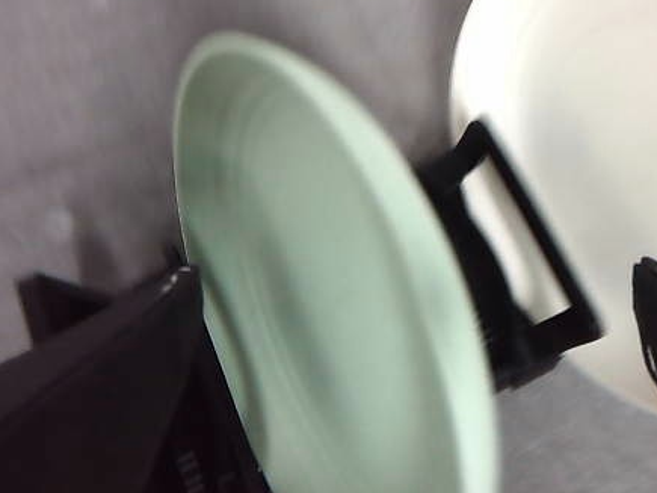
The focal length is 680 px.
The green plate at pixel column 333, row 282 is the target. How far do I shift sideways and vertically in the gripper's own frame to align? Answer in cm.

Left: 3.0 centimetres, then down: 5.7 centimetres

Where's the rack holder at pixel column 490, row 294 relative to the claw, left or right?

Right

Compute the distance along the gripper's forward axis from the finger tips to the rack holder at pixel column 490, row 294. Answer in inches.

6.8 inches

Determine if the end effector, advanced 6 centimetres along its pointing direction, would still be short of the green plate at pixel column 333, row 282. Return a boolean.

True

